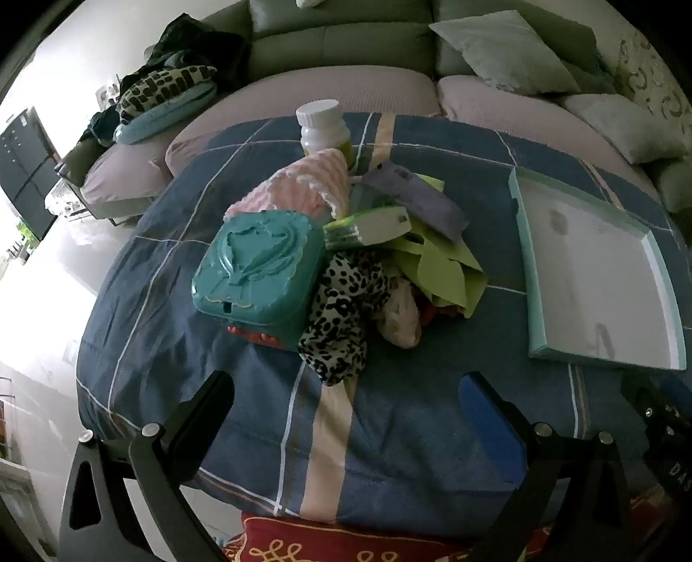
Q: Can you tell how far point 537,190 is from the camera, in centimeters? Answer in a sentence.
A: Point 537,190 lies at roughly 25.8 cm from the camera.
Q: Camera distance of point 243,369, in centimeters? Answer in a sentence.
A: Point 243,369 sits 20.0 cm from the camera.
Q: Is the distance from the camera to point 188,237 greater than the distance to point 379,472? Reply YES or NO.
A: YES.
